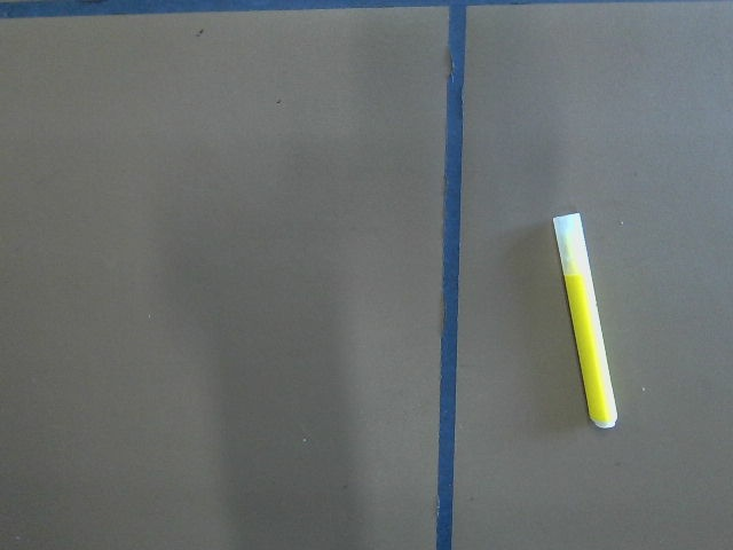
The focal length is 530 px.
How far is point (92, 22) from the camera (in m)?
0.335
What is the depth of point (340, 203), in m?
0.334
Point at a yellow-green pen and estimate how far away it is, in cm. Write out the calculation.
Pixel: (568, 226)
Endpoints: (566, 216), (605, 428)
Size in the image = √((605 − 566)² + (428 − 216)²) = 216 px
Actual size ≈ 13.3 cm
Depth = focal length × actual size ÷ size in the image = 530 × 13.3 ÷ 216 = 32.6 cm
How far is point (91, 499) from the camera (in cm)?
36.5
